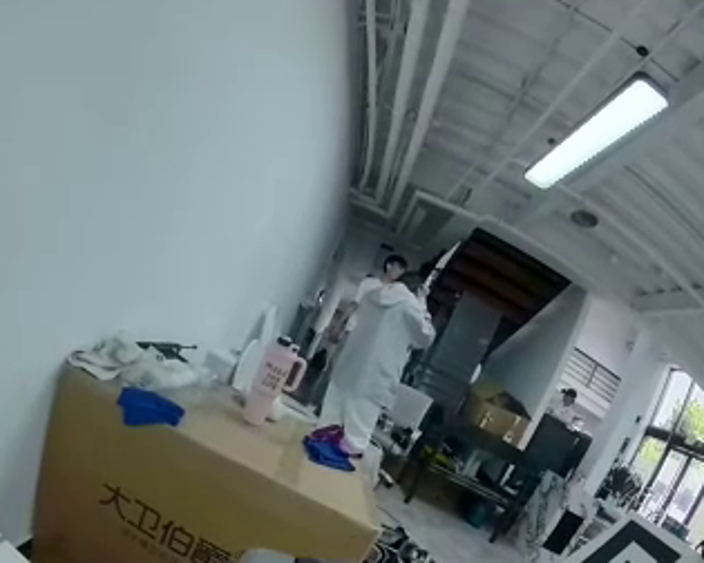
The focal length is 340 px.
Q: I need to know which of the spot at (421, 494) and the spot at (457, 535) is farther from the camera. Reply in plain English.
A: Of the spot at (421, 494) and the spot at (457, 535), the one farther from the camera is the spot at (421, 494).
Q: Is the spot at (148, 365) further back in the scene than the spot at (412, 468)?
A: Nope
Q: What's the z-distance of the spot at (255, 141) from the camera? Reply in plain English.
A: Looking through the camera, the spot at (255, 141) is about 1.24 m away.
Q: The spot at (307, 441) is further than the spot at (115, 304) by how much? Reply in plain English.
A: The depth gap between the spot at (115, 304) and the farther spot at (307, 441) is 0.15 m.
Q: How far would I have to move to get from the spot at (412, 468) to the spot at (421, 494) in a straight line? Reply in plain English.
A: A string stretched from the spot at (412, 468) to the spot at (421, 494) would measure 0.28 m.
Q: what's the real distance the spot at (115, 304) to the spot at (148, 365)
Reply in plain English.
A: The direct distance between the spot at (115, 304) and the spot at (148, 365) works out to 0.18 m.
